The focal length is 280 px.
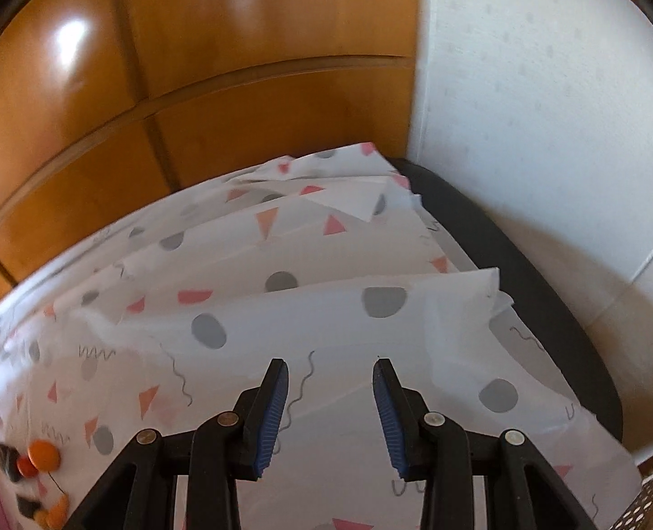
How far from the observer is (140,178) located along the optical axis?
0.310 m

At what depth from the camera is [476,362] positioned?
167 mm

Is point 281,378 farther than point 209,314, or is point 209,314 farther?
point 209,314

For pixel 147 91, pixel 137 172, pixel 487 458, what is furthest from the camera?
pixel 137 172

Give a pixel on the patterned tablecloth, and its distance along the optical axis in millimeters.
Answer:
(318, 302), 194 millimeters

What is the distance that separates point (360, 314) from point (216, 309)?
0.110m

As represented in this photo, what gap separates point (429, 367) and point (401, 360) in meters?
0.022

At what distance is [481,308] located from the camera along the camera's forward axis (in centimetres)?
20.1

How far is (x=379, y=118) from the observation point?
40.4cm

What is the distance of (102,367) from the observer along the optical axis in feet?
0.678

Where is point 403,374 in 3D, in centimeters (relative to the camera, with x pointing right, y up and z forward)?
(5.9, -8.2, 19.4)

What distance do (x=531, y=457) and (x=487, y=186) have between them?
1.244 feet

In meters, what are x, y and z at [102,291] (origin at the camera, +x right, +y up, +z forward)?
(-0.262, -0.023, 0.246)

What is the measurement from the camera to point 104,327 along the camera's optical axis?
0.742 ft

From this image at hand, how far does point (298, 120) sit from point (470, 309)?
330 millimetres

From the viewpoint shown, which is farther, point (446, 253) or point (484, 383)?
point (446, 253)

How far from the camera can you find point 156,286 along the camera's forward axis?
257 mm

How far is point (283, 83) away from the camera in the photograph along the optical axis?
12.24 inches
